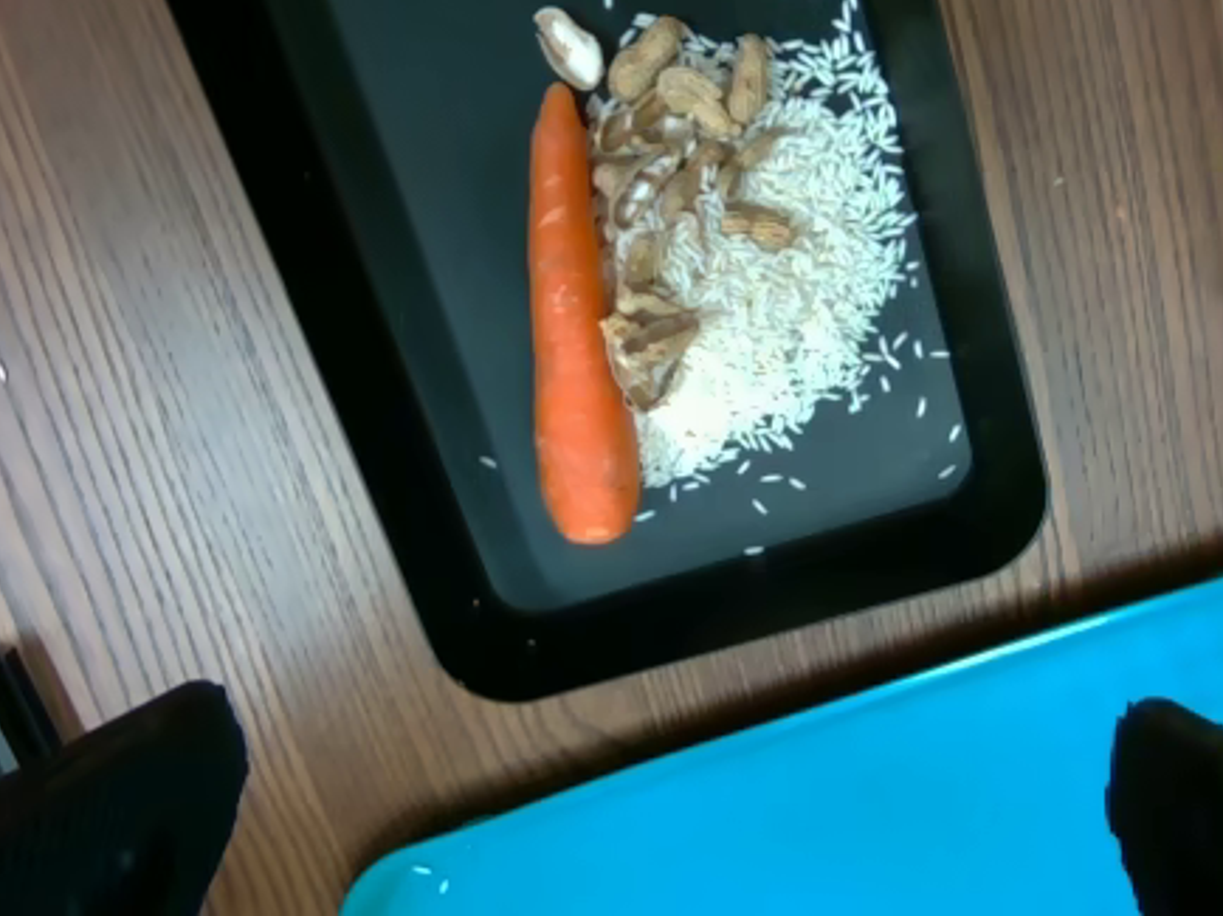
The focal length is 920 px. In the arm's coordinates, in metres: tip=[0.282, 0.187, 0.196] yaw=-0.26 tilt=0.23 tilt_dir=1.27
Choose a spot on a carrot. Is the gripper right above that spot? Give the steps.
Carrot: pixel (584, 435)
Where the gripper would land: (673, 390)
Offset right in the picture: about -0.026 m
Offset up in the picture: about -0.013 m
Picture right, in the arm's axes = (cos(yaw), sin(yaw)) = (cos(-0.26), sin(-0.26)) = (0.966, -0.257)
Picture up, in the arm's axes = (-sin(yaw), cos(yaw)) = (0.257, 0.966)
Move = offset right * picture right + offset up * picture up = -0.026 * (0.966, -0.257) + (-0.013) * (0.257, 0.966) = (-0.028, -0.006) m
Goal = tip + move = (0.282, 0.187) + (-0.028, -0.006) = (0.254, 0.181) m
Length of the move = sqrt((-0.028)^2 + (-0.006)^2) = 0.029 m
Lined up (within 0.02 m)? 0.029 >= 0.02, so no
